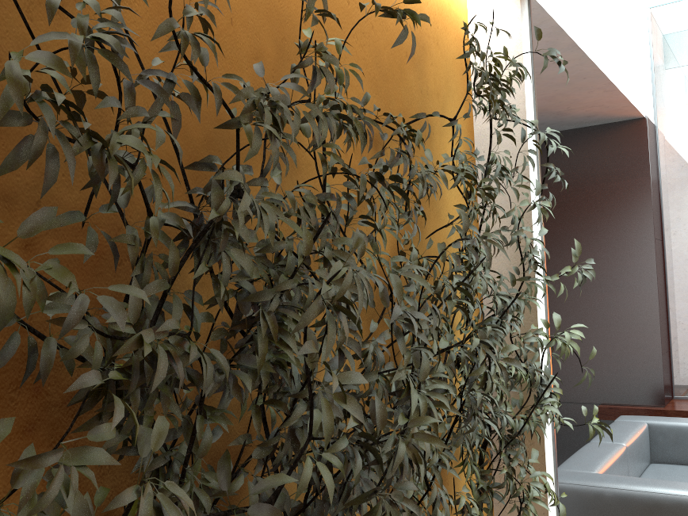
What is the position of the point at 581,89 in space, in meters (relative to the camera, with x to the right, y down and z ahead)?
(1.67, -1.18, 4.95)

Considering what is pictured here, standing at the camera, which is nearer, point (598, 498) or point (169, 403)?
point (169, 403)

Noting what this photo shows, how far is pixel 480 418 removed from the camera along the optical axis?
1947 mm

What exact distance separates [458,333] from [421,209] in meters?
1.05

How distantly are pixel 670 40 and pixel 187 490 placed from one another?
630cm

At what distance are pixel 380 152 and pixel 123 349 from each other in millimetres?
995

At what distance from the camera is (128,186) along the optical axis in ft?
3.87

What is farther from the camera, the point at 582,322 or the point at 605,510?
the point at 582,322

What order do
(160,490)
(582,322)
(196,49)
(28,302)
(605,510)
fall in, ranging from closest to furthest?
1. (28,302)
2. (196,49)
3. (160,490)
4. (605,510)
5. (582,322)

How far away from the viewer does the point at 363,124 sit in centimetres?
189

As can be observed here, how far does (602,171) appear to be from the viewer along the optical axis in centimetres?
603

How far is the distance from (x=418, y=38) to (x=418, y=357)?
153 cm

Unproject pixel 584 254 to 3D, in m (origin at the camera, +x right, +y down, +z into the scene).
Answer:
(2.09, -0.03, 6.09)

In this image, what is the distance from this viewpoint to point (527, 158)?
312 cm

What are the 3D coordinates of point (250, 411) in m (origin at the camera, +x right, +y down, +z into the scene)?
(-0.24, 0.40, 1.82)

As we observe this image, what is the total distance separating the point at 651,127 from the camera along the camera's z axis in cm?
602

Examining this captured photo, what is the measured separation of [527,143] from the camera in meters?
3.13

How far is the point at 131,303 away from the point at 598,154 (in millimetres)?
5635

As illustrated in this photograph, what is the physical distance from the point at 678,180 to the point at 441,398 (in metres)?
5.41

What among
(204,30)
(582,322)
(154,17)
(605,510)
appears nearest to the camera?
(204,30)

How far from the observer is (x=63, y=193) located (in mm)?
1393

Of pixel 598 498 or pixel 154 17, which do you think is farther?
pixel 598 498

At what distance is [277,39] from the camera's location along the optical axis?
2.03m
